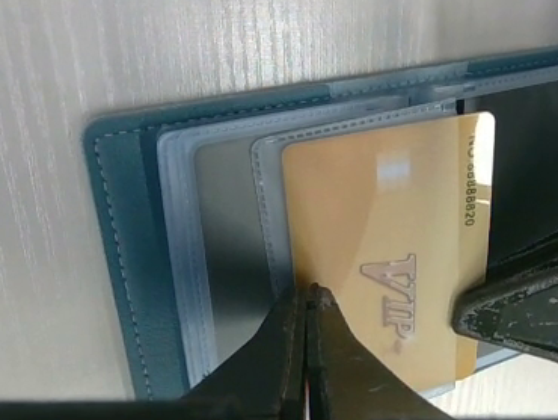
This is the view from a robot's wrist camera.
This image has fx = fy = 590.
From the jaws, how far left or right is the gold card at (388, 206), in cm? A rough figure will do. right by 2
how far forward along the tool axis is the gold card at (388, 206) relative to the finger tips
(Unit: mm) 22
